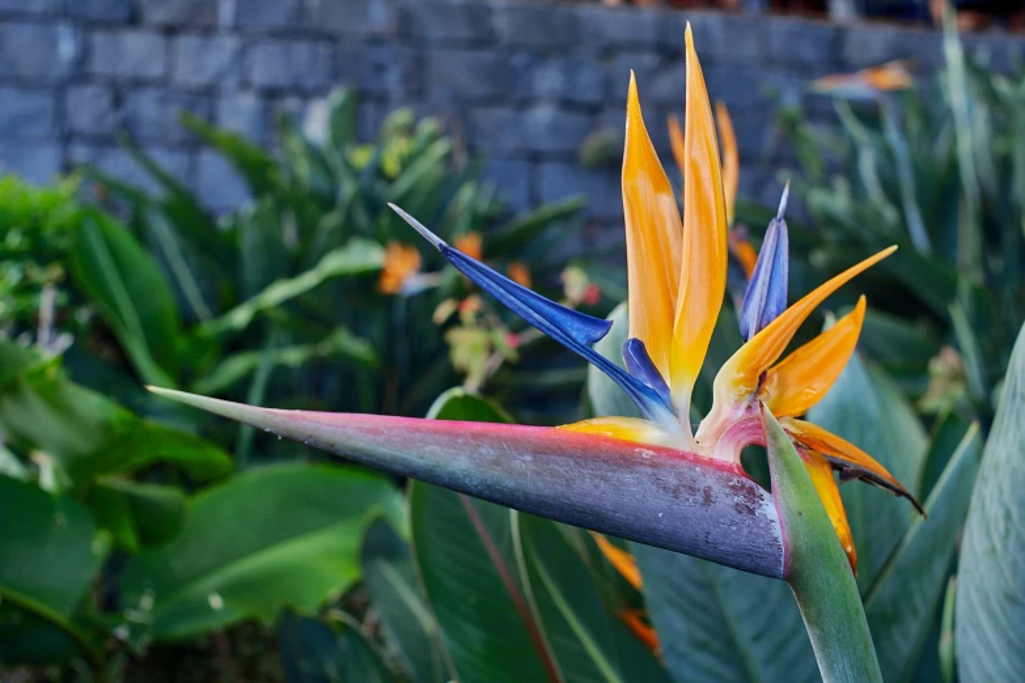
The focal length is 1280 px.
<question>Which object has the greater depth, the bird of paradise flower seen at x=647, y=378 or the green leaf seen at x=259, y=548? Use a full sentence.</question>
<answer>Comparing how far the bird of paradise flower seen at x=647, y=378 and the green leaf seen at x=259, y=548 are from the camera, the farther is the green leaf.</answer>
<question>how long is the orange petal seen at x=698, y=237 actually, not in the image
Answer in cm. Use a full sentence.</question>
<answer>In the real world, the longest dimension of the orange petal seen at x=698, y=237 is about 10.3 cm.</answer>
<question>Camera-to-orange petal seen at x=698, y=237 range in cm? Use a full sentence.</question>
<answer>The orange petal seen at x=698, y=237 appears at a camera distance of 34.1 cm.</answer>
